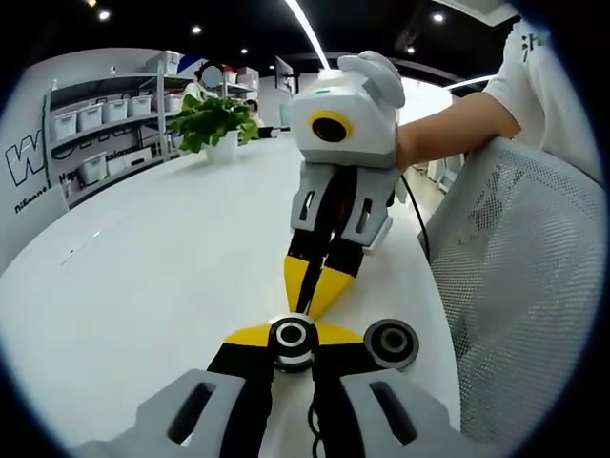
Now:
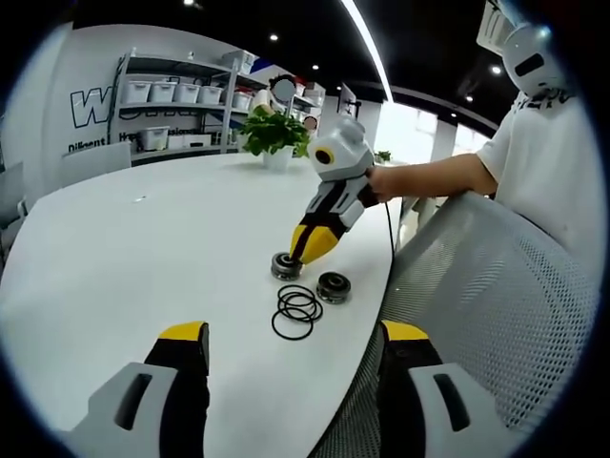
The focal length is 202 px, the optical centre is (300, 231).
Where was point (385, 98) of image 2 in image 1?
[321, 67]
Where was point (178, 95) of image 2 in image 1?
[107, 116]
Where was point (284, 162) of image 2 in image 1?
[230, 152]
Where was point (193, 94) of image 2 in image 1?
[123, 110]
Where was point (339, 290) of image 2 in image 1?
[405, 357]
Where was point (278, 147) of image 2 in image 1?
[220, 135]
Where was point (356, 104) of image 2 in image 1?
[295, 75]
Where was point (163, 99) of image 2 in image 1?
[92, 125]
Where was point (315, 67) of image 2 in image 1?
[244, 50]
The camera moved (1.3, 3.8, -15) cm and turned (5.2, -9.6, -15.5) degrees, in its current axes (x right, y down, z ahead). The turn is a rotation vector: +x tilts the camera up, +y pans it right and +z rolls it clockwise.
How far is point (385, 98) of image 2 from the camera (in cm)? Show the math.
In image 1: (321, 67)
Lens distortion: too large to triangulate
Estimated depth ≈ 430.2 cm
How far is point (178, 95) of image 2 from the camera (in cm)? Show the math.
In image 1: (107, 116)
Lens distortion: too large to triangulate
Estimated depth ≈ 151.7 cm
